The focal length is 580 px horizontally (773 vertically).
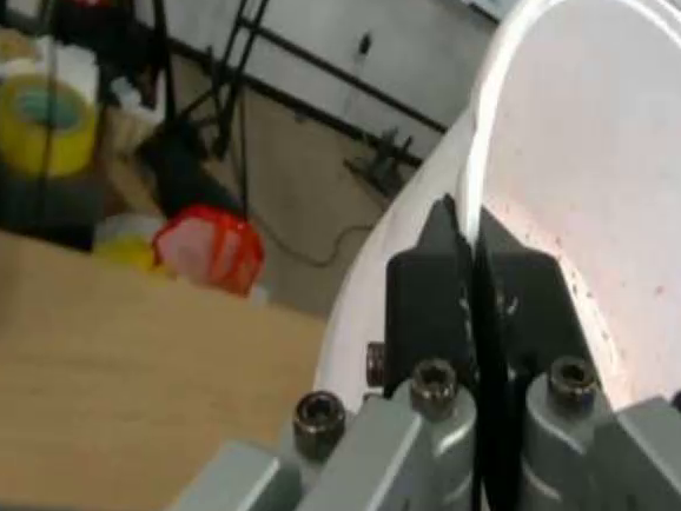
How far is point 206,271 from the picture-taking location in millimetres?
1637

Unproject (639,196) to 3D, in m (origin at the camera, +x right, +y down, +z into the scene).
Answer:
(0.129, -0.019, 0.232)

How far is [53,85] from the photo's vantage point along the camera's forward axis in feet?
2.912

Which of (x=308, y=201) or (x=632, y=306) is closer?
(x=632, y=306)

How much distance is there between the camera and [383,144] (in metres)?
3.228

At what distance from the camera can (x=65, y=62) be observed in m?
1.073

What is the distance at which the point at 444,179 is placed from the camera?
0.154m

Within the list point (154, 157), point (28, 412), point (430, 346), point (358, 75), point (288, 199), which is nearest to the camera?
point (430, 346)

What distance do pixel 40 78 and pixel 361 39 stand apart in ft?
7.285

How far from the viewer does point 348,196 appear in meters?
2.873

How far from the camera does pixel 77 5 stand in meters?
2.224

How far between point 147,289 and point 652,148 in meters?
0.527

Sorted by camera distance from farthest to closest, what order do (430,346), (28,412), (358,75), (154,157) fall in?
(358,75)
(154,157)
(28,412)
(430,346)

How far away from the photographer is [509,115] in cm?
21.6

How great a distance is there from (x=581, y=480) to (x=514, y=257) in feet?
0.134

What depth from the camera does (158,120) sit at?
205.3 centimetres

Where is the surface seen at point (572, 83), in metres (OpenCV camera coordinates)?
(0.090, -0.050, 0.211)

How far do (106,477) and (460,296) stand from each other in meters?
0.441

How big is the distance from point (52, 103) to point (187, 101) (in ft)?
6.068

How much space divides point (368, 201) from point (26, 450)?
2526 millimetres

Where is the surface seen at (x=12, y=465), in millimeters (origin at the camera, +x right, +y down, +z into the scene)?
(-238, 116, 450)

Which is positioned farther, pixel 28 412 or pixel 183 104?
pixel 183 104

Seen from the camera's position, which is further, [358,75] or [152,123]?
[358,75]
